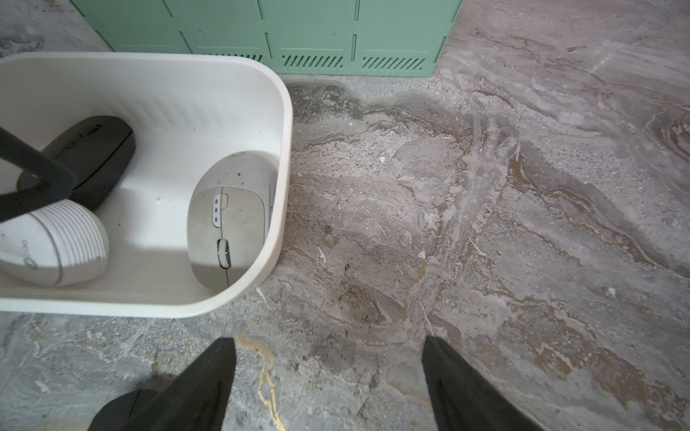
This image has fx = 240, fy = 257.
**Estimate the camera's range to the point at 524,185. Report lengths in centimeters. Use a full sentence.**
The camera's distance to the point at 524,185 comes out to 21.4 cm.

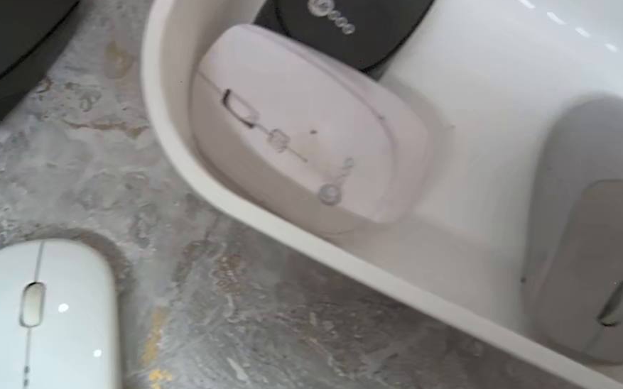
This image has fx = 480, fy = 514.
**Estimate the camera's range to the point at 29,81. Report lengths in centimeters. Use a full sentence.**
The camera's distance to the point at 29,81 comes out to 19.7 cm.

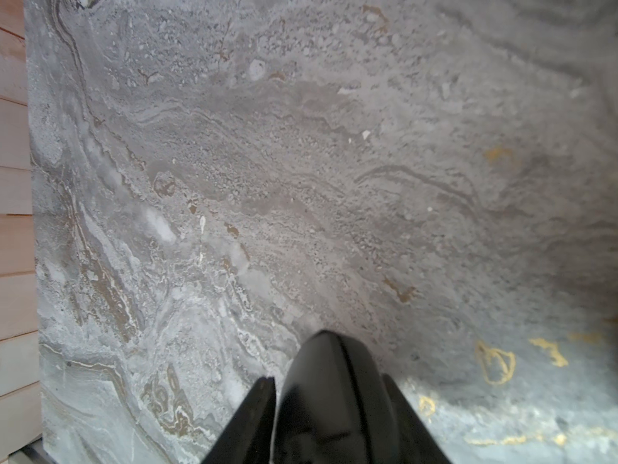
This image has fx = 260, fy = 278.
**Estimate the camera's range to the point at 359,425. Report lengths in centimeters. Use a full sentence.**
The camera's distance to the point at 359,425 comes out to 6.8 cm.

